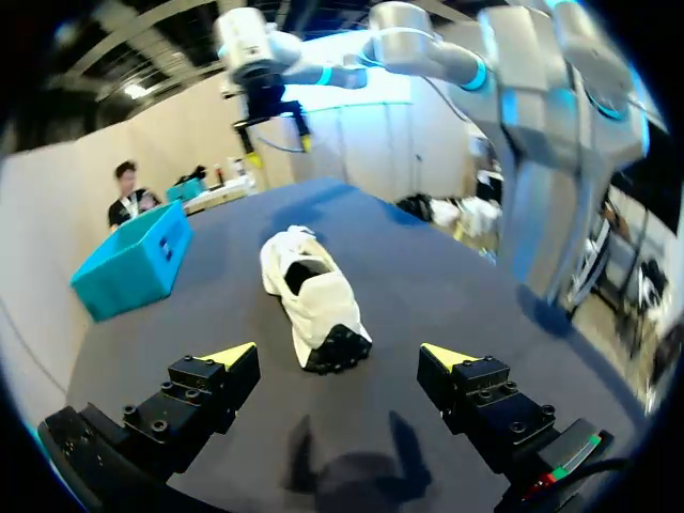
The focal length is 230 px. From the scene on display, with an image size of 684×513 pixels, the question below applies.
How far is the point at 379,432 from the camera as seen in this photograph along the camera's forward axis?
17.7cm

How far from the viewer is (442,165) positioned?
2377 millimetres

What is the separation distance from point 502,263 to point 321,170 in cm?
195.5

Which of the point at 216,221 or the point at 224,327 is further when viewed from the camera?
the point at 216,221

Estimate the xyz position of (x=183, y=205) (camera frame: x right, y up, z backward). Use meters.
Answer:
(-1.293, 0.462, -1.500)

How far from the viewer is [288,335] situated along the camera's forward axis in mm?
300

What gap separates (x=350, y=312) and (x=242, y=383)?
0.14 m

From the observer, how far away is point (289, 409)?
20.5 cm

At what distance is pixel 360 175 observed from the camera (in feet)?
7.44

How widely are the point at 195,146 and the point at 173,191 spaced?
0.79 meters

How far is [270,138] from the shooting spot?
1891 millimetres

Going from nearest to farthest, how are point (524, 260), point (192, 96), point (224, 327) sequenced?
point (224, 327), point (524, 260), point (192, 96)

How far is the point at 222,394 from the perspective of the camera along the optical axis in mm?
64

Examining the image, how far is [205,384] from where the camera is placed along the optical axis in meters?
0.06

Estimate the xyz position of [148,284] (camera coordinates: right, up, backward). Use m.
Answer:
(-0.413, -0.050, -0.354)

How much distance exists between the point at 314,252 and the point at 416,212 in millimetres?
2302

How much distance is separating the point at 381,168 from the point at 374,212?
72.74 inches

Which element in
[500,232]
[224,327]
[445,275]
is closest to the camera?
[224,327]

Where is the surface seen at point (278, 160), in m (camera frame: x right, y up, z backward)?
(-0.618, 1.014, -2.056)

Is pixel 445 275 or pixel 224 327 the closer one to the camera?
pixel 224 327

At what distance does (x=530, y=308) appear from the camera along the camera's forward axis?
26.9 cm

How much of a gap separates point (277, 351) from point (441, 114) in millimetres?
2825

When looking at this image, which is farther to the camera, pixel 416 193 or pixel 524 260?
pixel 416 193
